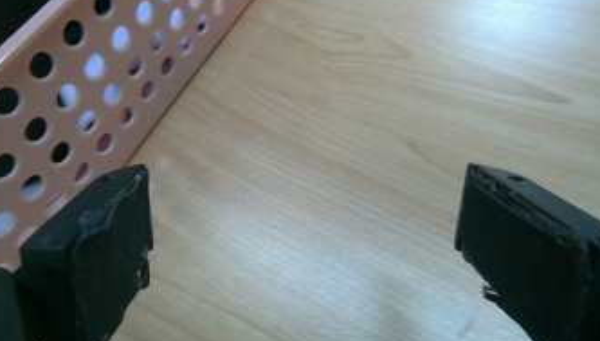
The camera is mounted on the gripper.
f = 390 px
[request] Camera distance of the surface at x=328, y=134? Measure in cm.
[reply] Maybe 18.1 cm.
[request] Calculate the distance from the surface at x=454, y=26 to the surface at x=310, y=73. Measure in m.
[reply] Close to 0.081 m.
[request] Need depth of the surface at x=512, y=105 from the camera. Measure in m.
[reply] I'd estimate 0.185 m.
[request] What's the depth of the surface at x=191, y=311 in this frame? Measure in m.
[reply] 0.147 m from the camera.
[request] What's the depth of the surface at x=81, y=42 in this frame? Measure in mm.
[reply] Its depth is about 124 mm.
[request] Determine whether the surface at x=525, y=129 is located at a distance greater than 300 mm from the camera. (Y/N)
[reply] N.
